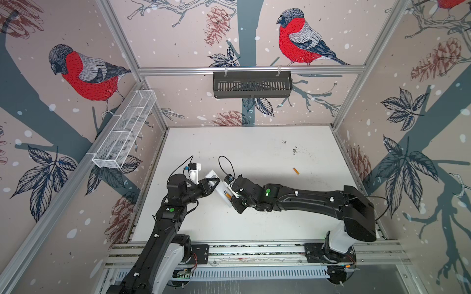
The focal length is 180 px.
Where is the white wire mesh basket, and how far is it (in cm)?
(126, 125), 82.7 cm
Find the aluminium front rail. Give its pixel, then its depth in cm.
(248, 253), 75.9 cm
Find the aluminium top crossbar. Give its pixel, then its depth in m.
(276, 70), 0.942 m
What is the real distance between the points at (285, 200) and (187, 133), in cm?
89.4
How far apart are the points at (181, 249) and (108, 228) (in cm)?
38.2
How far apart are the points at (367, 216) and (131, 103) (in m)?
1.03
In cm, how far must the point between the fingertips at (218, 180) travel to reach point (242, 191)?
23.0
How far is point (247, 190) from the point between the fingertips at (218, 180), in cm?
23.6
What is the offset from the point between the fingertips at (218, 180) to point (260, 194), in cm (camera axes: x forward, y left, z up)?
-17.8, -16.8, -1.1
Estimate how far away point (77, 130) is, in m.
0.64
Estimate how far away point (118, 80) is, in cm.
86.0
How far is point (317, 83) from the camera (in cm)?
105.1
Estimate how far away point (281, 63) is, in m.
0.97
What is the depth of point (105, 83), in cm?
77.6
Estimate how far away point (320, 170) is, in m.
1.01
